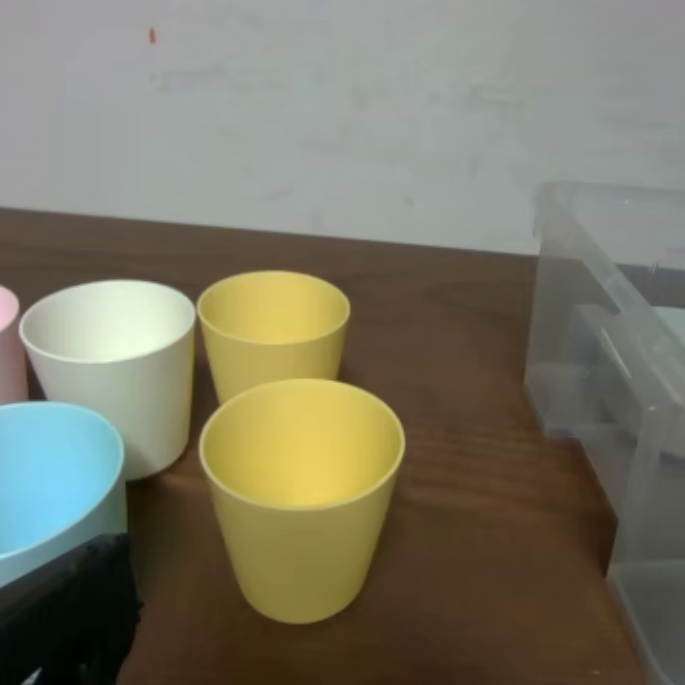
[request] To make the centring error on the pale white cup at (107, 330) worse, should the camera be rotated left or right?
[reply] right
[request] Suppose the pale white cup at (107, 330) and the yellow cup at (303, 440) swapped spots. In the image, which side of the yellow cup at (303, 440) would the pale white cup at (107, 330) then be on: left or right?
[reply] right
[request] In a Cartesian frame with y pointing up over the image, would subtracting the y of the yellow cup at (303, 440) from the y of the pale white cup at (107, 330) give a positive or negative number?
[reply] positive
